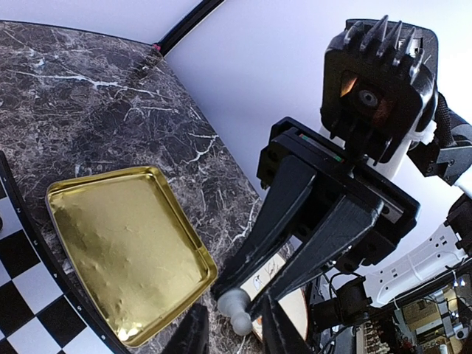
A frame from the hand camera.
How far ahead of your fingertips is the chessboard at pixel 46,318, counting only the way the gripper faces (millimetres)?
18 mm
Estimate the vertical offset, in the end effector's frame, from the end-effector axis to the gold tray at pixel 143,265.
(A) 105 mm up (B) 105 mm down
(B)
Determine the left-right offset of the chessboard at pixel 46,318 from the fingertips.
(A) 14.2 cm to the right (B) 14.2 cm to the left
(B)
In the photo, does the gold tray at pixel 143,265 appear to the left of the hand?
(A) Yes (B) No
(A)
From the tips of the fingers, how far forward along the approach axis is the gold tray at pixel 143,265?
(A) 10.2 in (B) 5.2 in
(B)
